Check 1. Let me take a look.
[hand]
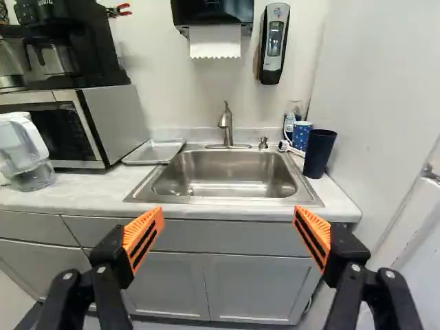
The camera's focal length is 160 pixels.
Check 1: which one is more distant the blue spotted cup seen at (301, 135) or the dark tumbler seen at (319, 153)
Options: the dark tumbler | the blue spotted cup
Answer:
the blue spotted cup
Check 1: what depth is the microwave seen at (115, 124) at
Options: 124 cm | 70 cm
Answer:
70 cm
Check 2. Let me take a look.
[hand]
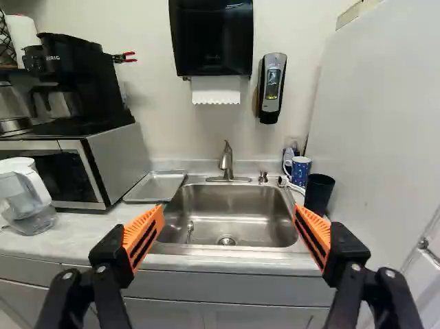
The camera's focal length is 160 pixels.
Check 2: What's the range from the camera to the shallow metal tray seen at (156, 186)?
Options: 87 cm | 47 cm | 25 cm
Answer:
87 cm
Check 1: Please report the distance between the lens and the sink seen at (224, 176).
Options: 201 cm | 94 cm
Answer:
94 cm
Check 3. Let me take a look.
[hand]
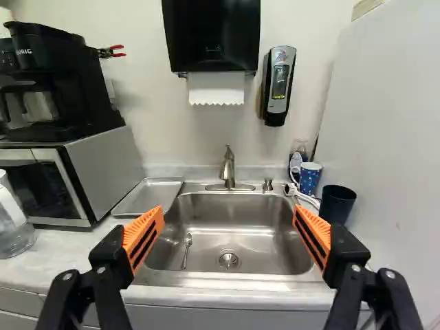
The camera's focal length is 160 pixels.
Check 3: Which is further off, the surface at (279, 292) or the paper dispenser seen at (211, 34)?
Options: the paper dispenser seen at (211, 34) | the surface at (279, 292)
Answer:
the paper dispenser seen at (211, 34)
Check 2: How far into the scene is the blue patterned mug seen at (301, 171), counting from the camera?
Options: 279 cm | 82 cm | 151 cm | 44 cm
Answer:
82 cm
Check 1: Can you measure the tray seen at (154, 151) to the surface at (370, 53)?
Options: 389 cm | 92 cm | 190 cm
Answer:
92 cm
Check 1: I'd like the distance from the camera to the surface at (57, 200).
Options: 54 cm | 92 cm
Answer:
54 cm
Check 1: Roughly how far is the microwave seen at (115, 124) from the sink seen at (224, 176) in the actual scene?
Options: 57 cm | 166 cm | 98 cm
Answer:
57 cm
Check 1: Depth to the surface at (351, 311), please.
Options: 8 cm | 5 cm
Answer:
8 cm
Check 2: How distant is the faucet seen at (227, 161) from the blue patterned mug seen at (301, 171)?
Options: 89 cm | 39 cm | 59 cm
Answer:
39 cm
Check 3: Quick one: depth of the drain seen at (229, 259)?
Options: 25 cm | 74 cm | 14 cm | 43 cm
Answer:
74 cm
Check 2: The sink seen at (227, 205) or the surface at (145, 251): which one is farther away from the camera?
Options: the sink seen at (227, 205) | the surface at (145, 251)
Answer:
the sink seen at (227, 205)
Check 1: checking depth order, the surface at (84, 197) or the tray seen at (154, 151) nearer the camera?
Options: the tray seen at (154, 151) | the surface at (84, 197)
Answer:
the surface at (84, 197)
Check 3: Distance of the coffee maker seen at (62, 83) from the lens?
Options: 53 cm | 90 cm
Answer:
53 cm
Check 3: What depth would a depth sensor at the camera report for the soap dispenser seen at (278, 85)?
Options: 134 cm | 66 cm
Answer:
66 cm
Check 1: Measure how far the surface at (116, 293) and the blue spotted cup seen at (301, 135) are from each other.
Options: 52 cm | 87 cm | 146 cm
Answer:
87 cm
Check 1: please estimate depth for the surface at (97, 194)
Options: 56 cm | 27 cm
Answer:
56 cm
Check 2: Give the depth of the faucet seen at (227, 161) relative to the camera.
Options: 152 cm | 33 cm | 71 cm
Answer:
71 cm
